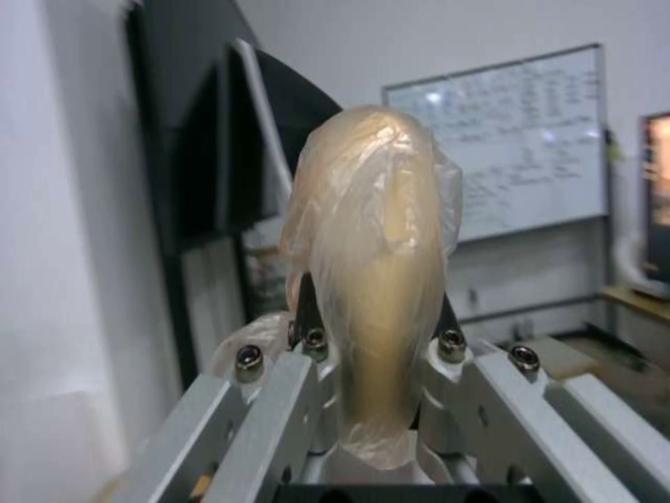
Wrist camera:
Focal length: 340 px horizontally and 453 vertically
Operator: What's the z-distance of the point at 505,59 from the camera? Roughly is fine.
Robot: Its depth is about 239 cm.
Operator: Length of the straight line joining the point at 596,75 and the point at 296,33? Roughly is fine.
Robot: Estimated: 211 cm.
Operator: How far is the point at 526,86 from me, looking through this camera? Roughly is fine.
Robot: 231 cm from the camera.
